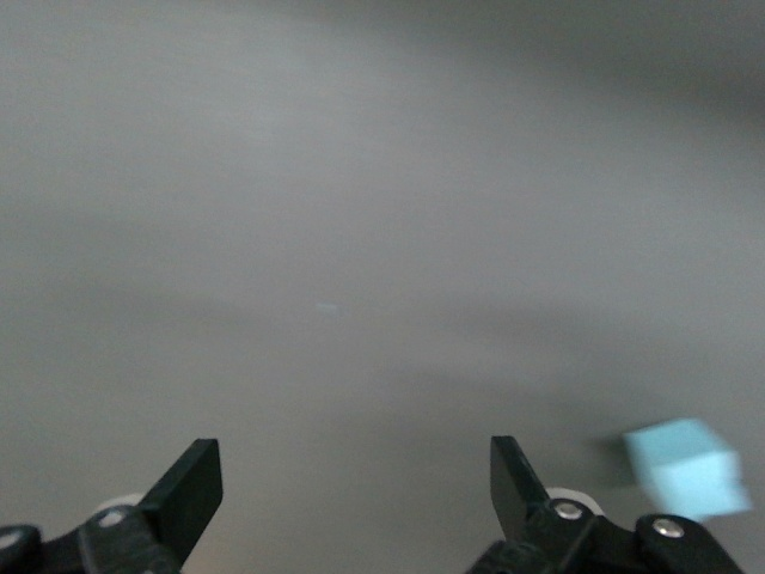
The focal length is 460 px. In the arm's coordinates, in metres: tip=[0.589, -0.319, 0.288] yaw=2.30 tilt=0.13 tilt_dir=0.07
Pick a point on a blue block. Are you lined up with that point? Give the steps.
Blue block: pixel (686, 466)
Where the gripper would land: (399, 298)
Gap right in the picture ≈ 0.255 m
Gap up in the picture ≈ -0.142 m
Picture right, in the arm's axes = (cos(yaw), sin(yaw)) = (cos(2.30), sin(2.30)) = (-0.666, 0.746)
Picture up, in the arm's axes = (-sin(yaw), cos(yaw)) = (-0.746, -0.666)
Move = gap right × picture right + gap up × picture up = 0.255 × (-0.666, 0.746) + (-0.142) × (-0.746, -0.666) = (-0.064, 0.285) m
Goal = tip + move = (0.589, -0.319) + (-0.064, 0.285) = (0.525, -0.034) m
Length of the move = √((-0.064)² + 0.285²) = 0.292 m
Lined up (within 0.02 m)? 0.292 ≥ 0.02, so no
